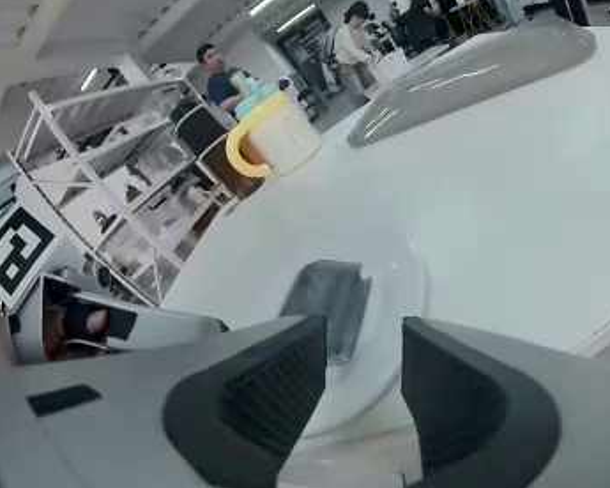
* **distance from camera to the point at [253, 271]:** 31.7 cm
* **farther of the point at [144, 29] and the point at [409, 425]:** the point at [144, 29]
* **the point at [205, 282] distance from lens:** 40.7 cm
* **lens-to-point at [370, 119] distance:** 41.0 cm
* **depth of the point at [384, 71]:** 211.2 cm
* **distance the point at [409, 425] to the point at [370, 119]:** 42.8 cm
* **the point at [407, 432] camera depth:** 10.3 cm
